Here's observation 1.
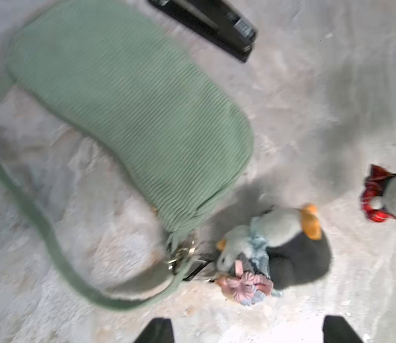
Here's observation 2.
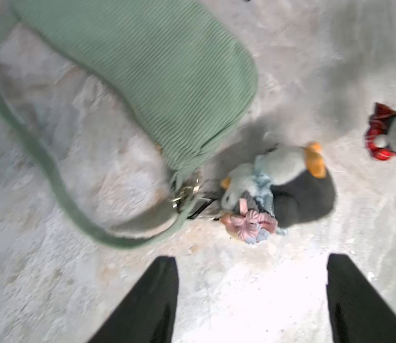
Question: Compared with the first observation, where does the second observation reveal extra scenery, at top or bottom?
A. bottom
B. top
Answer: A.

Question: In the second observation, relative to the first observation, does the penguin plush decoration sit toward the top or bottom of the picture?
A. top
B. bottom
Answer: A.

